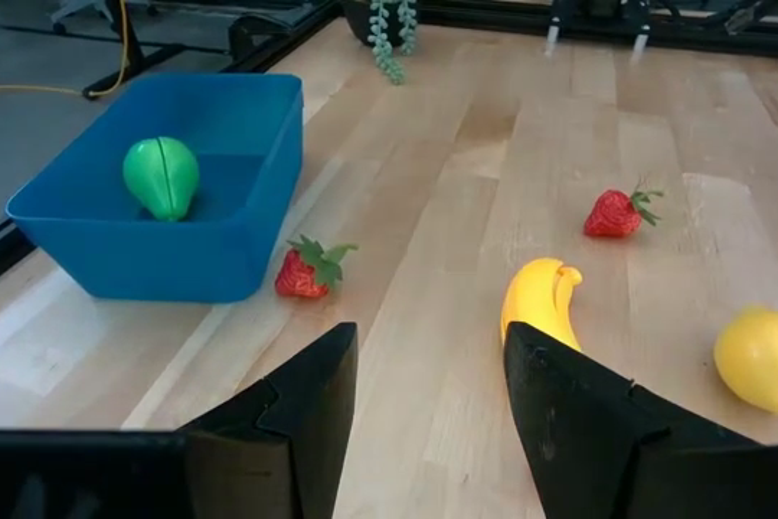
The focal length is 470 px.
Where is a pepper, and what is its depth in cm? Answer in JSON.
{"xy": [162, 175], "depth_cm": 30.9}
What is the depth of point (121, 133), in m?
0.320
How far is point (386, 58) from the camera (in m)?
0.529
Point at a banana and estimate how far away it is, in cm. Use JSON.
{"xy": [539, 296], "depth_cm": 23.6}
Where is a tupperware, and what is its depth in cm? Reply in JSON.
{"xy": [198, 231], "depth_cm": 22.7}
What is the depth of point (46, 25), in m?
3.204
